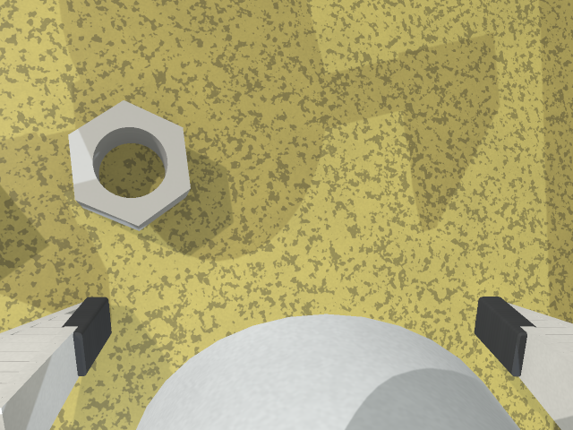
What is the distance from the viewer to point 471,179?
181 mm

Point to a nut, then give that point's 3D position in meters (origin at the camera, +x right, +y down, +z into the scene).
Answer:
(117, 133), at (-0.050, -0.024, 0.130)

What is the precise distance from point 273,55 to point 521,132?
4.21 inches

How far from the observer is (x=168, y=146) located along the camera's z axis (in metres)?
0.13

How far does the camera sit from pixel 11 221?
13.0 centimetres

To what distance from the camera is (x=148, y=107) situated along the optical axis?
0.15m

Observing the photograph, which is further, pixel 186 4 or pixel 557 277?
pixel 557 277

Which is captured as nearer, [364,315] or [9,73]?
[9,73]

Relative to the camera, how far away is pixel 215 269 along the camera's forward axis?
0.15 m

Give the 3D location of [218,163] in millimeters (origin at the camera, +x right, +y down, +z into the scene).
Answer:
(-23, -17, 151)

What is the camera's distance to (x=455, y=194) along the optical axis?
0.18 metres

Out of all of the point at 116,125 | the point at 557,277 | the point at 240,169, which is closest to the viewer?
the point at 116,125

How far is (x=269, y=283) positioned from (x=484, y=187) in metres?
0.10

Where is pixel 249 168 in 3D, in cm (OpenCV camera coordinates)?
(-1.3, -1.6, 15.4)

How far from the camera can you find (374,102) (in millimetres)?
172

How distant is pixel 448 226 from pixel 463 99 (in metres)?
0.05

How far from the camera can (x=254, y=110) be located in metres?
0.16

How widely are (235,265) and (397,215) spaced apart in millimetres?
64
